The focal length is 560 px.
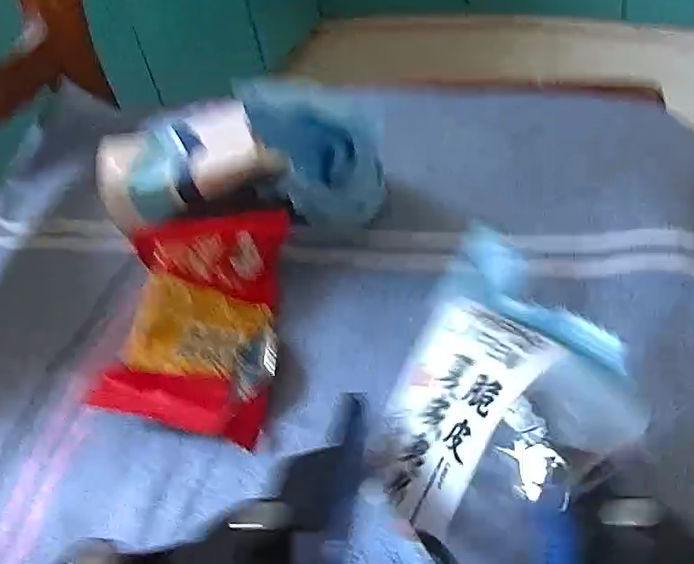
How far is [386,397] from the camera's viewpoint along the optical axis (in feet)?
0.59

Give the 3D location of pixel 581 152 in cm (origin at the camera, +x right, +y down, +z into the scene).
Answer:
(10.6, -6.0, 23.6)

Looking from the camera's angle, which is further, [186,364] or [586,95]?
[586,95]

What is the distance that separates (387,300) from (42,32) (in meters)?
0.32

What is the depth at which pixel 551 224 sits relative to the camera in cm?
21.2

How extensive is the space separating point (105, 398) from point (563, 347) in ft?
0.52

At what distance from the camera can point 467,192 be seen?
0.776 feet

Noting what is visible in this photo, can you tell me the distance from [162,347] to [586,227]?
0.17 meters

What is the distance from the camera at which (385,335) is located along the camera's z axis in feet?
0.65

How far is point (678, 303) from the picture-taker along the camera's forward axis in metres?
0.17

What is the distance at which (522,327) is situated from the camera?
113 mm

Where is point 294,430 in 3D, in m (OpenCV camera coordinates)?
(-0.018, 0.049, 0.180)

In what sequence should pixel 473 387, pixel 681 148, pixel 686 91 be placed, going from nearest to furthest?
pixel 473 387 < pixel 681 148 < pixel 686 91

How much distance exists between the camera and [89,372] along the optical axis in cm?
22.3

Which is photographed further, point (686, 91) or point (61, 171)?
point (686, 91)

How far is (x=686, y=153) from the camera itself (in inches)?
8.92

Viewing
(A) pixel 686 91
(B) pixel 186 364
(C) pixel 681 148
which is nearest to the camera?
(B) pixel 186 364

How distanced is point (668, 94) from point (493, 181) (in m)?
1.09

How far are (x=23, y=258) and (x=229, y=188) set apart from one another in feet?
0.55

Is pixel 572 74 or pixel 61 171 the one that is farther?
pixel 572 74

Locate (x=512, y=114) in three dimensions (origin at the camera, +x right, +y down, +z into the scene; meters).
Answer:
(0.082, -0.086, 0.267)

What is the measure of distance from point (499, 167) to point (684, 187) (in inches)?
3.33

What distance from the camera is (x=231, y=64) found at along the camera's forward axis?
1156 millimetres
